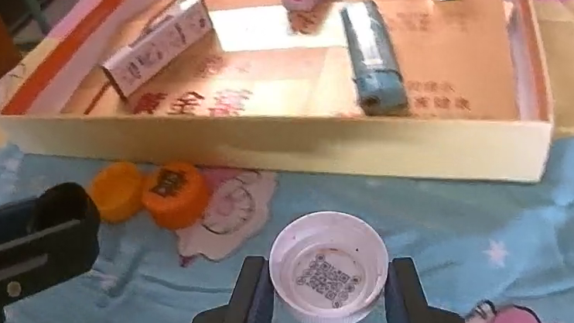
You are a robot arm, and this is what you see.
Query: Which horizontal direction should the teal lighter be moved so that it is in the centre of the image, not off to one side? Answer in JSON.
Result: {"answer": "left"}
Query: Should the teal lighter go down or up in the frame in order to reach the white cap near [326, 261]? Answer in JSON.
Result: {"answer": "down"}
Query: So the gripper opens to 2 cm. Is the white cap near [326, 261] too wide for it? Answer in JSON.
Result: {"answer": true}
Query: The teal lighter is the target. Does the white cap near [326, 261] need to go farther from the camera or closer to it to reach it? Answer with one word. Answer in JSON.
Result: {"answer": "farther"}
